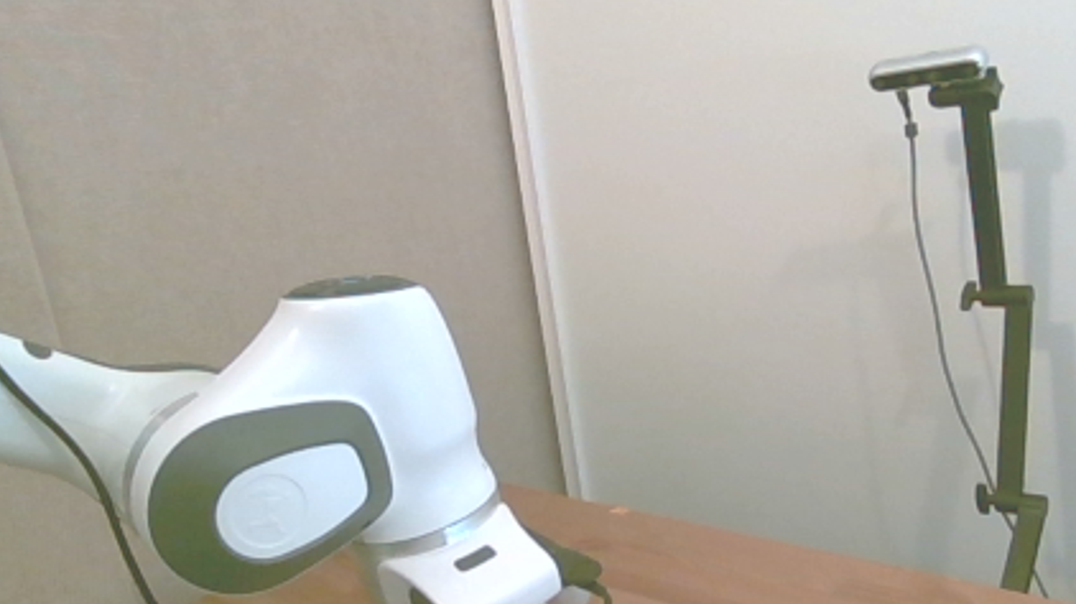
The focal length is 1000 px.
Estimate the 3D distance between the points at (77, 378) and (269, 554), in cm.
15.5
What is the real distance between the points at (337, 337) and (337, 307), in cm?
1.5
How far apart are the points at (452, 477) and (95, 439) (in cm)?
18.5
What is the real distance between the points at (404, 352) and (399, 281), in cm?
4.1
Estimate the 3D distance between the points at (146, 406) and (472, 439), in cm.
16.5
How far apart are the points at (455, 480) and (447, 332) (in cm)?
7.7
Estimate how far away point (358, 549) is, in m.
0.529
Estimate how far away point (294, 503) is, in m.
0.454
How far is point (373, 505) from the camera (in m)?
0.476
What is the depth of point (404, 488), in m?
0.504
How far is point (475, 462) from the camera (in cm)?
53.4
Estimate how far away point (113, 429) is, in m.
0.515
